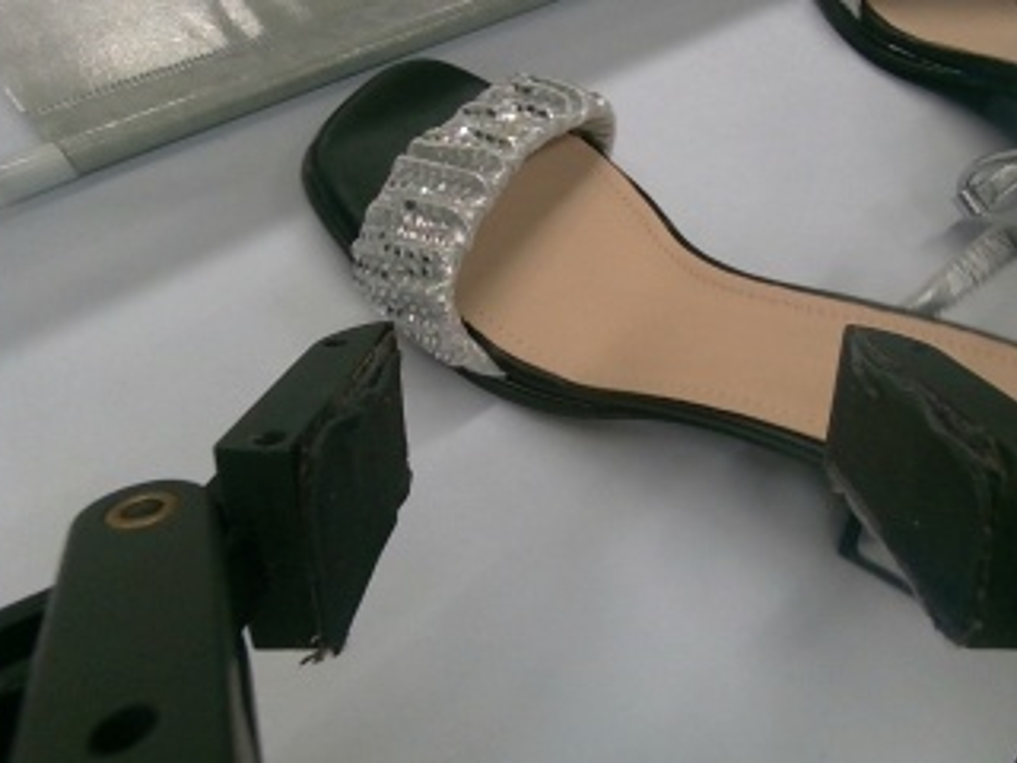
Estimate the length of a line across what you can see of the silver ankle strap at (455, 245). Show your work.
Physical size ≈ 8.1 cm
Edges: (411, 339), (536, 79)
Size in the image = sqrt((536 - 411)^2 + (339 - 79)^2) = 288 px
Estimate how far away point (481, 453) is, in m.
0.180
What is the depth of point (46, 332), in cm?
17.6
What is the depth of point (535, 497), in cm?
17.6
